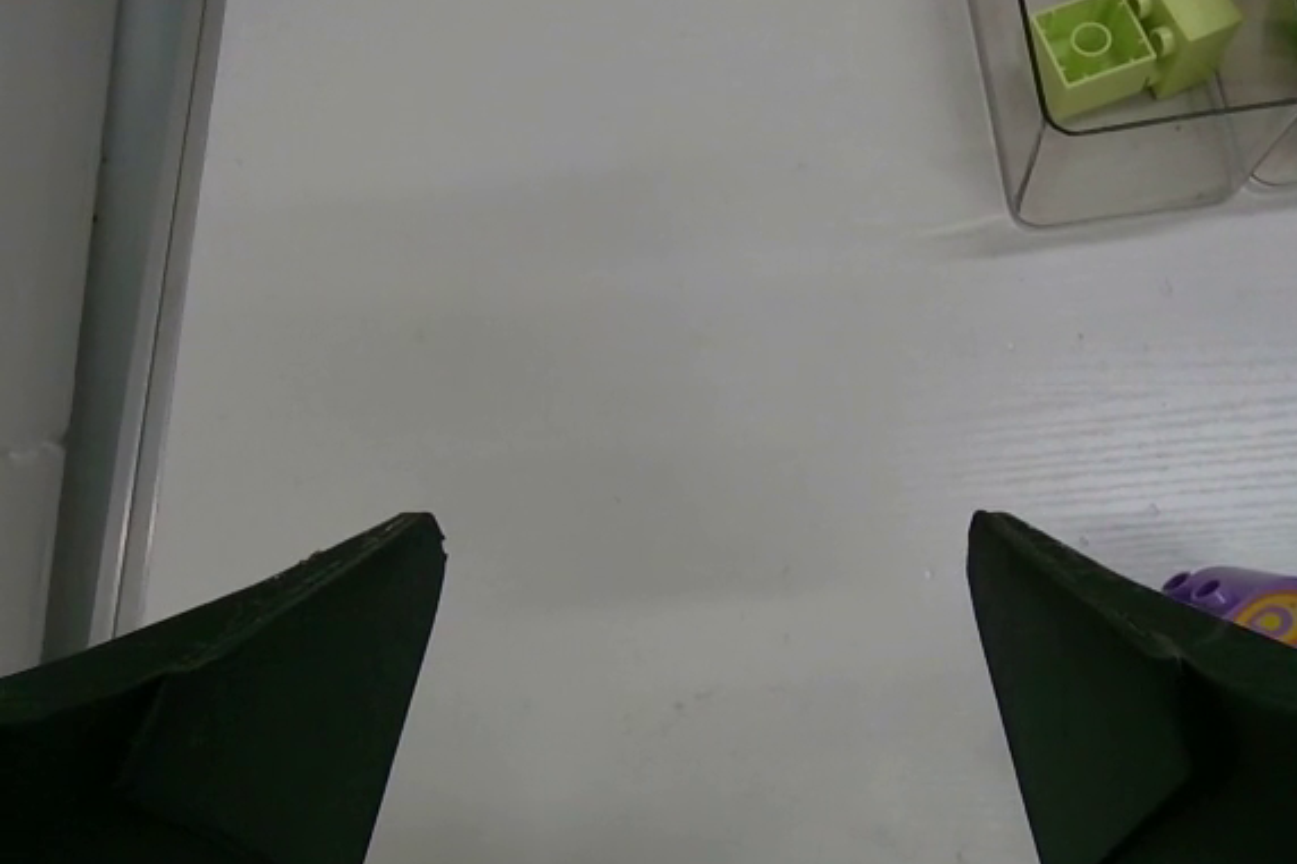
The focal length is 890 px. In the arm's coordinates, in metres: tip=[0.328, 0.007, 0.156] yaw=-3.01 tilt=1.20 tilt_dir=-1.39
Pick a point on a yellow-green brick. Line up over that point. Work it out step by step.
Yellow-green brick: pixel (1187, 7)
Where the gripper would land: (780, 618)
Error right in the image ≈ 0.142 m
Error up in the image ≈ 0.186 m
Image right, in the arm's axes = (cos(yaw), sin(yaw)) = (cos(-3.01), sin(-3.01)) = (-0.991, -0.131)
Image up, in the arm's axes = (-sin(yaw), cos(yaw)) = (0.131, -0.991)
Move = error right × image right + error up × image up = 0.142 × (-0.991, -0.131) + 0.186 × (0.131, -0.991) = (-0.116, -0.203) m
Goal = tip + move = (0.328, 0.007) + (-0.116, -0.203) = (0.212, -0.196) m
Distance to move = √((-0.116)² + (-0.203)²) = 0.234 m
Lined up before the move (within 0.02 m)? 0.234 ≥ 0.02, so no
